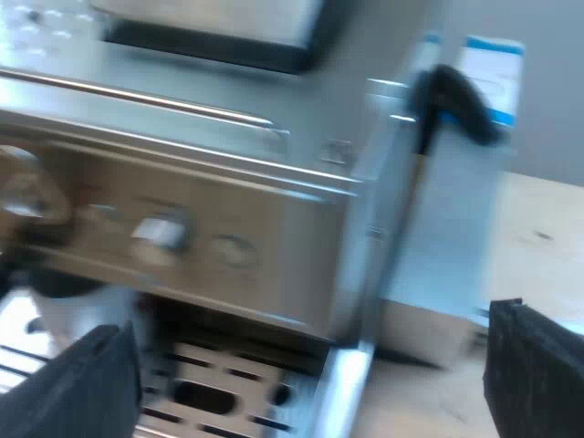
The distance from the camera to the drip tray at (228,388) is 44 centimeters.
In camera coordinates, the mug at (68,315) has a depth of 39 centimeters.
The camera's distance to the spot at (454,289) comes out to 47 centimeters.
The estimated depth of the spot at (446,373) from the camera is 51 centimeters.
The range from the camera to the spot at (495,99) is 64 centimeters.
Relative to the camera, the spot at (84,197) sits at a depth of 25 centimeters.
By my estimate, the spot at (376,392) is 49 centimeters from the camera.
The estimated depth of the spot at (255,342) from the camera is 47 centimeters.
